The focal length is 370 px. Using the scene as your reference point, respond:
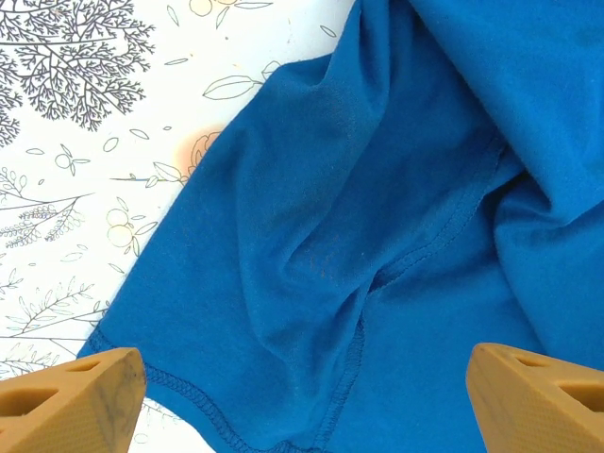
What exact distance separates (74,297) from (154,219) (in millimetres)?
49

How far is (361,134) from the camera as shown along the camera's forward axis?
0.471 feet

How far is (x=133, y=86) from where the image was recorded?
0.146m

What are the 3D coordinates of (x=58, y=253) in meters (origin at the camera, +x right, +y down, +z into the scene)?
(-0.100, 0.011, 0.154)

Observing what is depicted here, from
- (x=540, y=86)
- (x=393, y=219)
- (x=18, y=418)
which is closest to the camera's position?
(x=18, y=418)

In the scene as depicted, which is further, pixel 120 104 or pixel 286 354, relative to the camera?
pixel 286 354

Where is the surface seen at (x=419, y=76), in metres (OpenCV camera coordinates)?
(0.049, -0.061, 0.150)

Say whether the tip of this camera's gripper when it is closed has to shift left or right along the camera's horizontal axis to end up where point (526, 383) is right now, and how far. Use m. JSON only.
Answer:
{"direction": "right", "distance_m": 0.042}

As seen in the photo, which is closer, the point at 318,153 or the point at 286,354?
the point at 318,153

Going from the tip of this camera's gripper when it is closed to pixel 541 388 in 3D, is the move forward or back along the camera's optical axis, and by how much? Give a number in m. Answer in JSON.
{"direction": "back", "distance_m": 0.026}

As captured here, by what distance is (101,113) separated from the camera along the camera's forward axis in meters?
0.146

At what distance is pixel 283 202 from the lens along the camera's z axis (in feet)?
0.494

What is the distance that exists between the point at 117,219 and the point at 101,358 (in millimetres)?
83

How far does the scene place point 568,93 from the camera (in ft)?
0.427

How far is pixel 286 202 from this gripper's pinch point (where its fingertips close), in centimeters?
7.3

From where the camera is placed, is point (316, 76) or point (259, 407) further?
point (259, 407)

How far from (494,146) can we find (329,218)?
0.074 metres

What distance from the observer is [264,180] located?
0.151m

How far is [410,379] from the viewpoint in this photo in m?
0.176

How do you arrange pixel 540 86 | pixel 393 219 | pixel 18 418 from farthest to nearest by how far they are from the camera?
pixel 393 219 > pixel 540 86 > pixel 18 418

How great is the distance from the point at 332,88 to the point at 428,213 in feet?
0.214

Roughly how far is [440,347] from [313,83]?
13.1 cm

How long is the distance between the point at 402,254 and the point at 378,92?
6.7 cm

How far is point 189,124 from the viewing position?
0.493ft

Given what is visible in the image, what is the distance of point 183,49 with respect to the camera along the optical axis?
0.145m

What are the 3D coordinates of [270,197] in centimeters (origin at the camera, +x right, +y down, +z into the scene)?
(-1.1, -1.2, 15.1)

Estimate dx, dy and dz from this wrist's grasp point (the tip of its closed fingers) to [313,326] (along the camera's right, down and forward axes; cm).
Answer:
(0.5, 0.9, 7.1)
